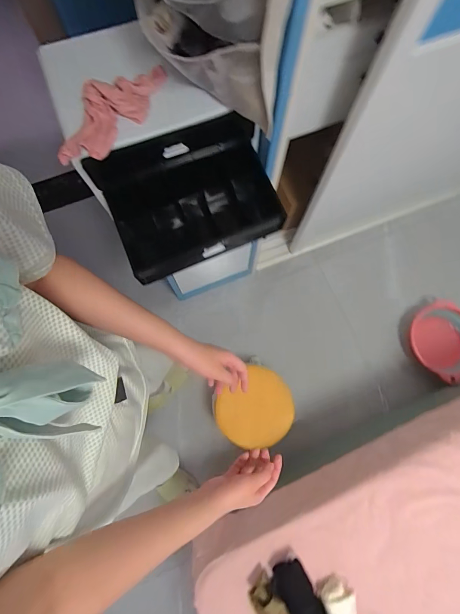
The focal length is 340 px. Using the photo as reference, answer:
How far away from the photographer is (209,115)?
1.895ft

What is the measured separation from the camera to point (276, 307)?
149.2 cm

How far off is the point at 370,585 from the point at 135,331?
2.383ft

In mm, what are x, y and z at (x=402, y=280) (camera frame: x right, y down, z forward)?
(731, -117, 1439)

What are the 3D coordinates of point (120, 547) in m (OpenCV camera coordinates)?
(-0.120, 0.262, 0.394)

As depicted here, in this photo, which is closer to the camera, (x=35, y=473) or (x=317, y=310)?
(x=35, y=473)

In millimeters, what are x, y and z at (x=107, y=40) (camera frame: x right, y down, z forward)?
(-227, -497, 614)

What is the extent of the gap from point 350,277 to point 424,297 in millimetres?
300

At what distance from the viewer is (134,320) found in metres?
0.456

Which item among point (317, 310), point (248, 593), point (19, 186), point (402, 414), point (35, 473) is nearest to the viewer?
point (35, 473)

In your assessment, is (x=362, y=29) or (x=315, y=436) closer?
(x=362, y=29)

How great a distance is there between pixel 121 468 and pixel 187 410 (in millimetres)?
775

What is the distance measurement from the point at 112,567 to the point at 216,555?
489 mm

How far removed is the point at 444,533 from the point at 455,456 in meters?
0.156

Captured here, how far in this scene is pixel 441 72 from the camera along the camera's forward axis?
89.3 cm

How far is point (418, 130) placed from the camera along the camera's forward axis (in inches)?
44.95

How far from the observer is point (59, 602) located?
341mm

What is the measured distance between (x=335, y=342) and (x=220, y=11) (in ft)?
4.143

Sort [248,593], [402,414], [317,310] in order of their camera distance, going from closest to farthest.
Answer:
[248,593] → [402,414] → [317,310]

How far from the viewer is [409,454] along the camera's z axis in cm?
80.9

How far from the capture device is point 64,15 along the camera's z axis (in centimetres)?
78.4

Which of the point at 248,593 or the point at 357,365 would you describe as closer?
the point at 248,593

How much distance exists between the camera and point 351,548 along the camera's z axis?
753 millimetres
